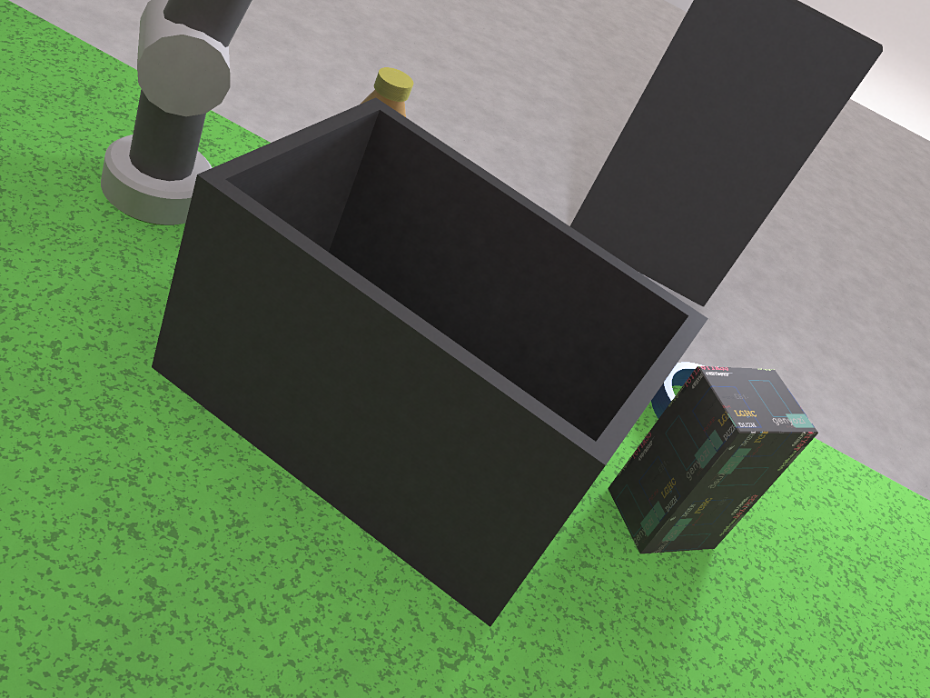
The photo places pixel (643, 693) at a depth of 0.656 meters.
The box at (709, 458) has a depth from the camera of 0.684 meters.
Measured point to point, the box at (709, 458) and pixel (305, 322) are 0.295 meters apart.
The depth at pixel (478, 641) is 0.637 meters.
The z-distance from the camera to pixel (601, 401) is 0.758 meters.
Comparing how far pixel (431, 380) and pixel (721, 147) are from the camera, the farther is pixel (721, 147).
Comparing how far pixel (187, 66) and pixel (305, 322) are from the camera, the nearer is pixel (305, 322).
